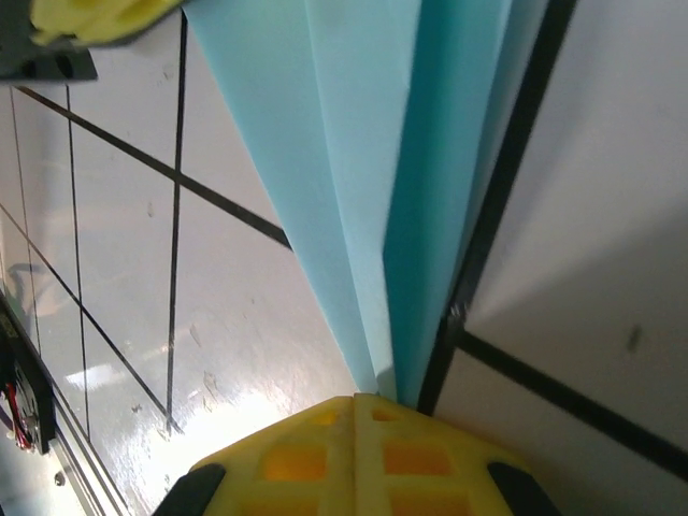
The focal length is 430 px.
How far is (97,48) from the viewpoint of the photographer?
157mm

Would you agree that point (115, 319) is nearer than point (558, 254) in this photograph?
No

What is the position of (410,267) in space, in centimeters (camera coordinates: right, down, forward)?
(1.2, 0.1, 7.9)

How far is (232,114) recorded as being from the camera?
0.356ft

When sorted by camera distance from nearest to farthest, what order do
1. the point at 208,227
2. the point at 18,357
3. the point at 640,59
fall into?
the point at 640,59
the point at 208,227
the point at 18,357

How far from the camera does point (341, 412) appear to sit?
82 mm

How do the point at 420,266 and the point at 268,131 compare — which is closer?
the point at 420,266

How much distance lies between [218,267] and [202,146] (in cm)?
3.5

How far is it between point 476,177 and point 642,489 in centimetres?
5.2

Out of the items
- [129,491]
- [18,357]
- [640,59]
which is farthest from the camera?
[18,357]

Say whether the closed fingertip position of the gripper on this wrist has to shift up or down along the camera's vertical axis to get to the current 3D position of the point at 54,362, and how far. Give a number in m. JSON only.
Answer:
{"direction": "down", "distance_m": 0.037}

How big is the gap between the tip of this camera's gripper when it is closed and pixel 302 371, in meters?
0.021

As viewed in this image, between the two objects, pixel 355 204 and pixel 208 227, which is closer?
pixel 355 204

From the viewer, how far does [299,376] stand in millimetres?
110

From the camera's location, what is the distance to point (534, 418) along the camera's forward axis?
6.9cm

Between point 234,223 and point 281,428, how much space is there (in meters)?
0.061

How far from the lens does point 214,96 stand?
11.3cm

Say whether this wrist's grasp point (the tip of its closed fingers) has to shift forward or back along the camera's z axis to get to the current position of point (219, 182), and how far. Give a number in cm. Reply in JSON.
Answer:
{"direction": "forward", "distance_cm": 2.6}

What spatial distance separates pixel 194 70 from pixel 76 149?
0.110 m

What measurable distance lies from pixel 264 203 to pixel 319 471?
63 mm

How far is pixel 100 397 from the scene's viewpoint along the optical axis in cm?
23.7

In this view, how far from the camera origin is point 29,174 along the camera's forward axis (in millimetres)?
255

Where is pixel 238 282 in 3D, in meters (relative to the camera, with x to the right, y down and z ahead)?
(-0.030, 0.006, 0.122)

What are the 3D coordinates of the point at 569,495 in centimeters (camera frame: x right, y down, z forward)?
(3.6, 3.7, 6.8)

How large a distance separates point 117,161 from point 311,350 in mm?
116

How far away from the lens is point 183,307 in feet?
0.484

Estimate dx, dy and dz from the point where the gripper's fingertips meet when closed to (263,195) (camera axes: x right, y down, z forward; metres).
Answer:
(-0.022, -0.051, 0.014)
